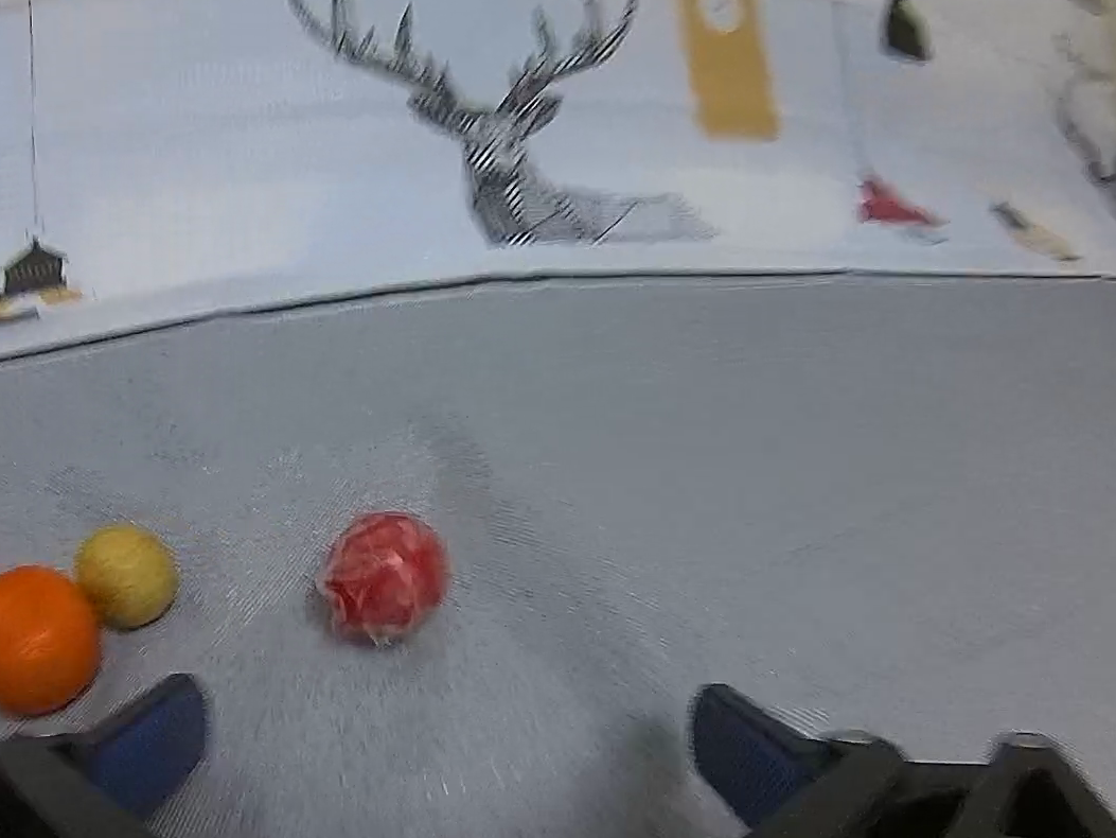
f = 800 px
The real-world width of the red plastic-wrapped fruit located at x=383, y=583 is close to 28 millimeters.
As far as I can tell, the red plastic-wrapped fruit located at x=383, y=583 is 182 millimeters from the camera.
The distance between the lens and the plastic-wrapped orange located at x=30, y=650 is 163 millimeters.
